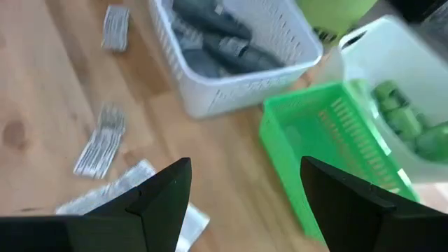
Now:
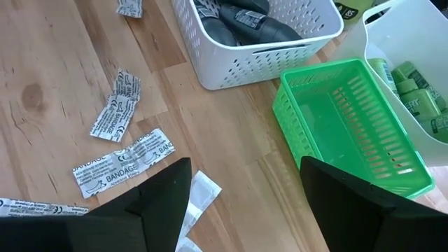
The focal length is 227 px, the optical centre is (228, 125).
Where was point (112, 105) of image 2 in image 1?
[96, 139]
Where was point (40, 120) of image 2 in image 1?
[22, 159]
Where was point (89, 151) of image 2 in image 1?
[73, 188]
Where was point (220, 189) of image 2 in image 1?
[208, 220]
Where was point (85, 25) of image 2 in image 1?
[70, 60]
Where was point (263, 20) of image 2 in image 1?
[245, 49]
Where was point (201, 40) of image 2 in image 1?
[183, 74]
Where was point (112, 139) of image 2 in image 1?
[96, 174]
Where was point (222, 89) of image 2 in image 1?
[207, 116]
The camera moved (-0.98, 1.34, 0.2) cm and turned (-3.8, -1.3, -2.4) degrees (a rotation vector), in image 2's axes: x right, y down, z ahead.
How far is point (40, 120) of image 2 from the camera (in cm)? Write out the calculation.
Same point in image 1: (22, 159)
Lens distortion: small
With the camera's turn undone = (22, 159) rotated by (3.8, 1.3, 2.4) degrees = (32, 135)
Shift in y = 135 - 120 = 15 px
Pixels from centre = 135 - 125 = 10 px
Depth = (focal length × move down - pixels from centre × move ahead) / shift = (227 × 1.34 - 10 × 0.2) / 15 = (304.18 - 2) / 15 = 302.18 / 15 = 20.1 cm
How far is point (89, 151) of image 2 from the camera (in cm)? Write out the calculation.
Same point in image 1: (73, 188)
Lens distortion: small
With the camera's turn undone = (73, 188) rotated by (3.8, 1.3, 2.4) degrees = (81, 165)
Shift in y = 165 - 151 = 14 px
Pixels from centre = 165 - 125 = 40 px
Depth = (focal length × move down - pixels from centre × move ahead) / shift = (227 × 1.34 - 40 × 0.2) / 14 = (304.18 - 8) / 14 = 296.18 / 14 = 21.2 cm
